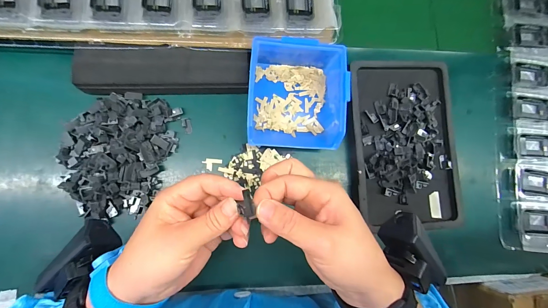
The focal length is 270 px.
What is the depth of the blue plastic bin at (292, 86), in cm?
36.3
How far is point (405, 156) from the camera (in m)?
0.376
